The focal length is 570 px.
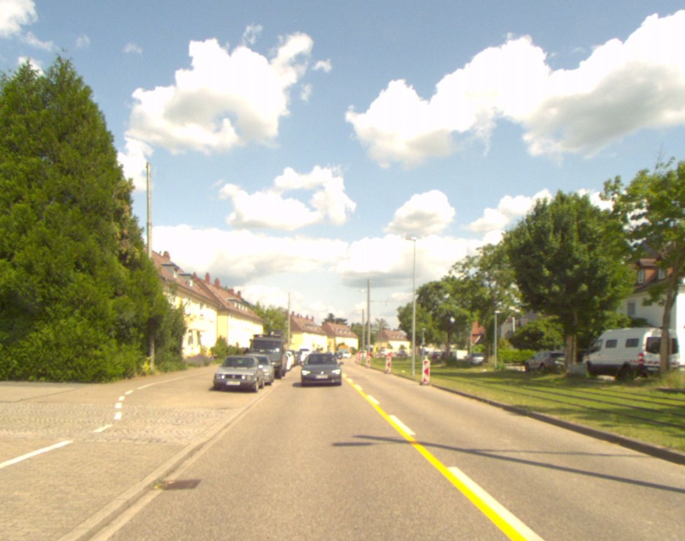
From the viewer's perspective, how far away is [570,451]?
948 centimetres

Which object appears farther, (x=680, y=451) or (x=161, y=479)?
(x=680, y=451)

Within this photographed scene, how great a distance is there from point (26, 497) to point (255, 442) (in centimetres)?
488

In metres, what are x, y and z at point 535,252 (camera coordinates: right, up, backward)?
(11.95, 0.91, -37.19)

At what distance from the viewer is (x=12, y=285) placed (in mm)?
20742

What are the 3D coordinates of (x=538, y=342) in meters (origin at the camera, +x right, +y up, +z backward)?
(21.23, -8.19, -63.23)

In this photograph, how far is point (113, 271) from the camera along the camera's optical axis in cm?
2345

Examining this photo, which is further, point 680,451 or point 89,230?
point 89,230

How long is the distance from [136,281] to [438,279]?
4708cm

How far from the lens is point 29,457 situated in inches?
320

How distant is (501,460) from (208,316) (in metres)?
50.9

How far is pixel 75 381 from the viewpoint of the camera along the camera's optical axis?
71.9 ft

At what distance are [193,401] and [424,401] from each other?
7.35 meters

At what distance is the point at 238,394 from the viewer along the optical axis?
20.5 meters

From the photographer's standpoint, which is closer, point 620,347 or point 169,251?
point 620,347

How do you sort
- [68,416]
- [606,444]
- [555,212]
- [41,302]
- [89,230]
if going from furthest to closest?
[555,212], [89,230], [41,302], [68,416], [606,444]

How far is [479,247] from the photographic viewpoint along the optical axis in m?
52.2

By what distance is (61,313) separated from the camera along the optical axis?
21801 mm

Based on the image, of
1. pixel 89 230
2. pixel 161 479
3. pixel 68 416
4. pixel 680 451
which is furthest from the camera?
pixel 89 230

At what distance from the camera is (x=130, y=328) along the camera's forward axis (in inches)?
968

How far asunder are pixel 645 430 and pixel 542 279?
77.7ft

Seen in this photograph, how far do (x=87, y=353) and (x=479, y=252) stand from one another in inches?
1482

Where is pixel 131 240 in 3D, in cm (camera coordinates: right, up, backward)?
(-963, 122, -2584)
